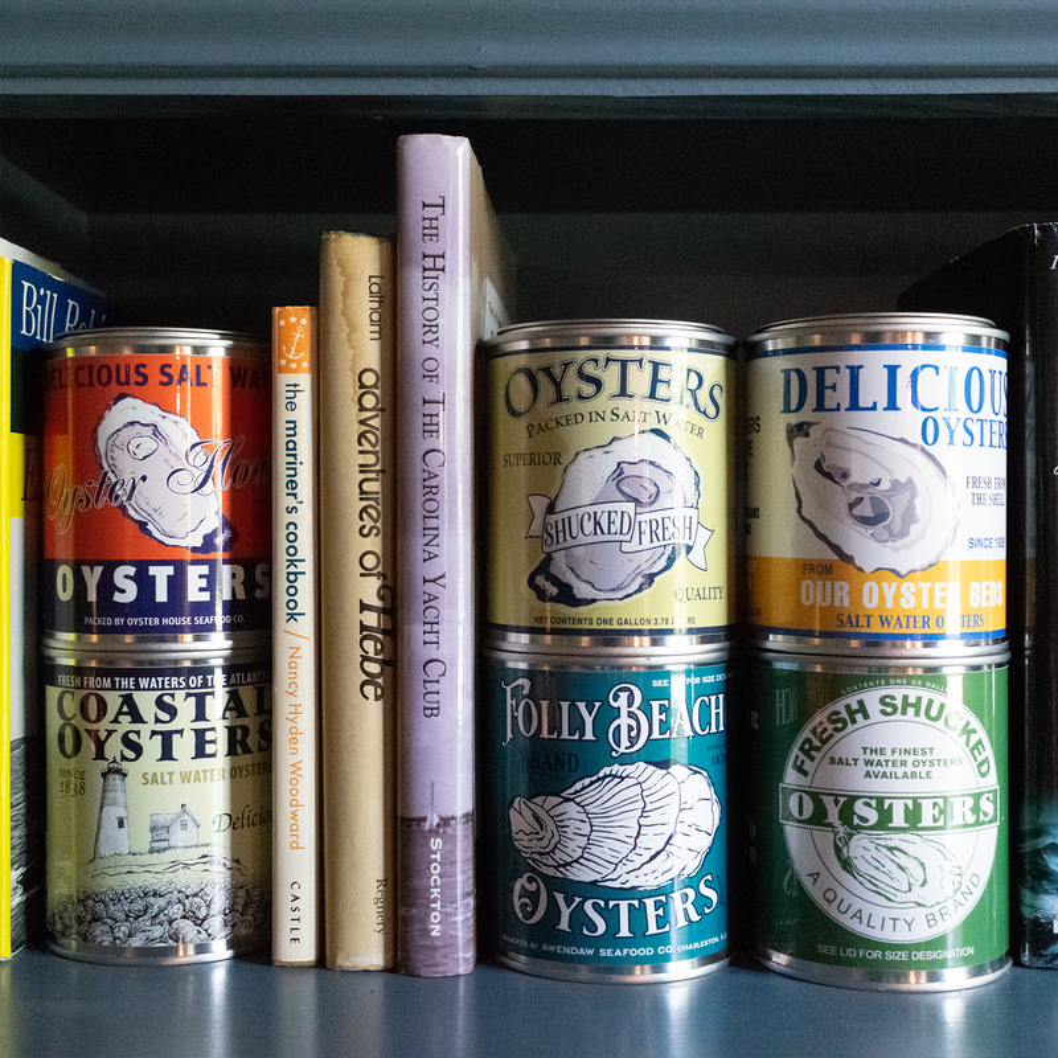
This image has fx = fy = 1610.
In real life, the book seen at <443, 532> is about 27 centimeters long.
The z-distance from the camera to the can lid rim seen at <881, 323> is 52 centimeters.
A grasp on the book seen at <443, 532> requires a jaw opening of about 2 centimeters.
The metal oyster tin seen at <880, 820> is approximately 8 centimeters in width.
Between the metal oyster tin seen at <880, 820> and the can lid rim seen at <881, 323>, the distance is 16 centimeters.
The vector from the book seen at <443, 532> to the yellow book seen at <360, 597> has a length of 4 centimeters.
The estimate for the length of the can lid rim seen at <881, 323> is 8 centimeters.
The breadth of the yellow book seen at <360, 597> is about 2 centimeters.
